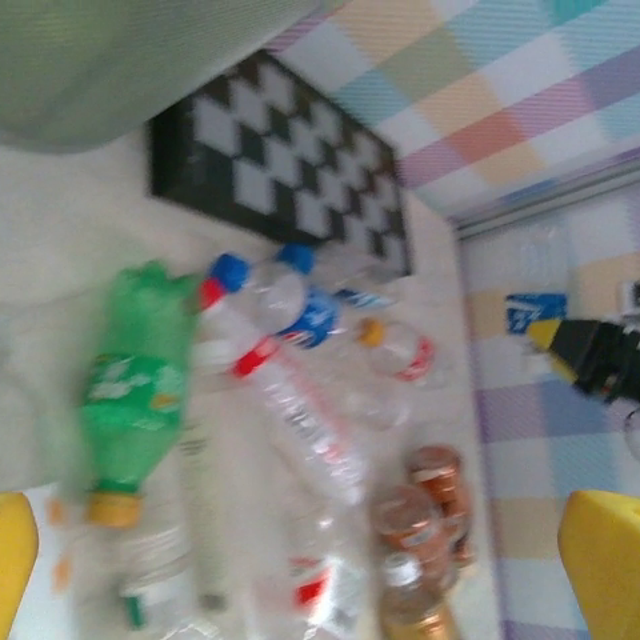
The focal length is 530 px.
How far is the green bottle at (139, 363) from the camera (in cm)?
31.1
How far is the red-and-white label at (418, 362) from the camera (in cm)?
58.8
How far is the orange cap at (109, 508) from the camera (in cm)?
29.7
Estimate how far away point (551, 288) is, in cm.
85.1
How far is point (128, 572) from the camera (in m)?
0.301
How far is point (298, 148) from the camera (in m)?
0.509
